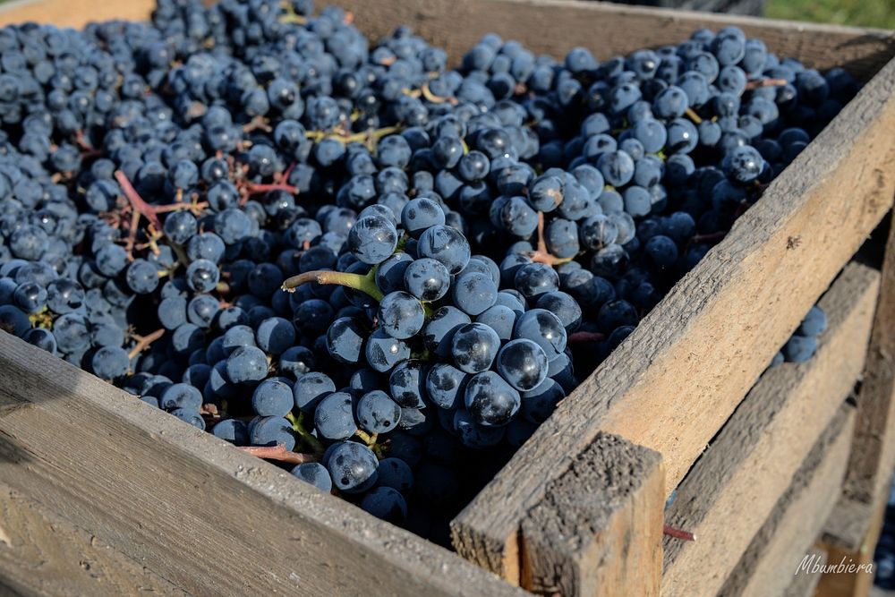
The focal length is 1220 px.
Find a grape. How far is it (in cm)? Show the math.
Pixel: (490, 400)
Opposite edges: (471, 379), (510, 420)
Apparent span = √((510 - 471)² + (420 - 379)²) = 57 px
Real span ≈ 1.4 cm
Depth = focal length × real span / apparent span = 1220 × 1.4 / 57 = 30.0 cm
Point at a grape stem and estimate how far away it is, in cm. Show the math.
Pixel: (337, 280)
Opposite edges: (286, 278), (375, 284)
Apparent span = √((375 - 286)² + (284 - 278)²) = 89 px
Real span ≈ 2.4 cm
Depth = focal length × real span / apparent span = 1220 × 2.4 / 89 = 32.9 cm
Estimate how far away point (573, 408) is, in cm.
29.3
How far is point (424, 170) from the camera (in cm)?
42.3
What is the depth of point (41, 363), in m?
0.324
